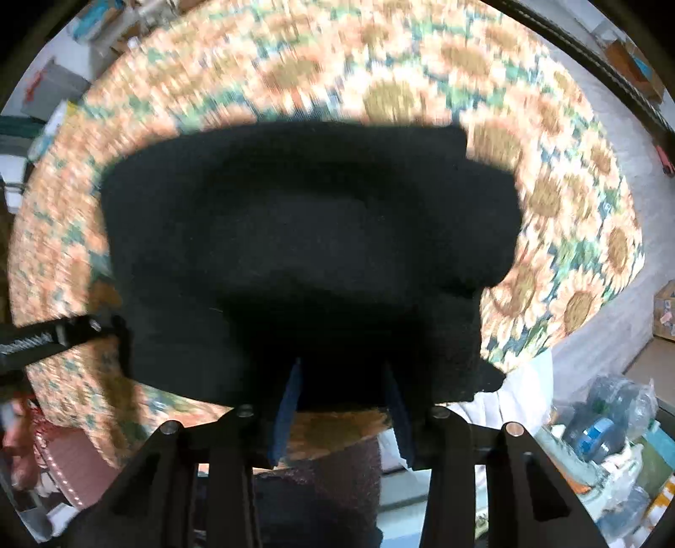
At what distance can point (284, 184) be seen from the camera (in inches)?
4.54

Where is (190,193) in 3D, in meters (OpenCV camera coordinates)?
(-0.078, -0.054, 0.113)

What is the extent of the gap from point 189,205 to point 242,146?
4.1 cm

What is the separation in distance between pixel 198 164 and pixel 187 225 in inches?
1.33

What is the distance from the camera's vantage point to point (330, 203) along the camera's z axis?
0.12 metres

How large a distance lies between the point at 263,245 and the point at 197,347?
6.9cm

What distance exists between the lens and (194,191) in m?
0.11

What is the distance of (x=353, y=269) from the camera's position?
0.407ft

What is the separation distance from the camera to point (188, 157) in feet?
0.36

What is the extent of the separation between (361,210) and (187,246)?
0.303ft

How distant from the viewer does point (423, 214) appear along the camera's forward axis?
4.72 inches

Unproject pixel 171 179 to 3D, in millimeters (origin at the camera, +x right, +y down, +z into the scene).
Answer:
(-93, -64, 111)

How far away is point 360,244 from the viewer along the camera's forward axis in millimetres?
122

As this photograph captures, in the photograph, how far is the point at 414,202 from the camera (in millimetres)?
119
